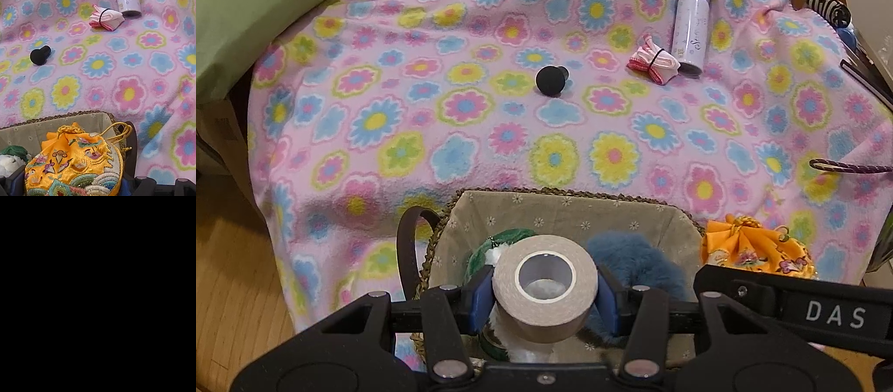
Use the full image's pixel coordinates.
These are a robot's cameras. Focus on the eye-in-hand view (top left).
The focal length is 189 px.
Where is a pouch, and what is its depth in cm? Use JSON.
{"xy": [73, 176], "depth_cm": 10.3}
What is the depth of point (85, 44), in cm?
41.9
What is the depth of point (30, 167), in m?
0.12
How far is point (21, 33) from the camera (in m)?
0.54
